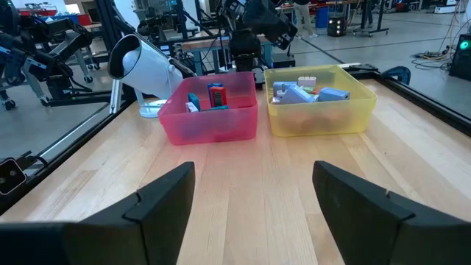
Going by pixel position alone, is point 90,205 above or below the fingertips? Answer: below
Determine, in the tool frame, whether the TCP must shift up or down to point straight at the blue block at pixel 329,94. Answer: down
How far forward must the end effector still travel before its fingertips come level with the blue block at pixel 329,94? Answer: around 38.6 centimetres
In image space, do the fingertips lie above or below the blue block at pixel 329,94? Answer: below
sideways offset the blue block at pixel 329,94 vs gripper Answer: right by 18.2 centimetres
